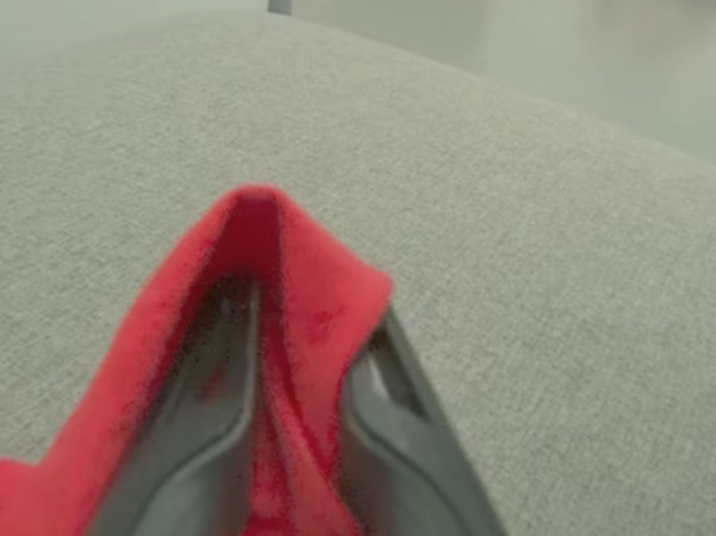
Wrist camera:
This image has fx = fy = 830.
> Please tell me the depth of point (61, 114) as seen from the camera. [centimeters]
38.7 cm
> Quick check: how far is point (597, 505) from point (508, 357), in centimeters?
6.1 cm
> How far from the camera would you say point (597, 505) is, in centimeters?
24.7 cm
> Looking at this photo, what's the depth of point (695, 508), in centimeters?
25.7 cm
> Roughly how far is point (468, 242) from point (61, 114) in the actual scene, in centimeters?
20.4 cm
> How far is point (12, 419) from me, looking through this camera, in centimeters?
21.9 cm
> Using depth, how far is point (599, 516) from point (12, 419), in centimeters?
16.8 cm
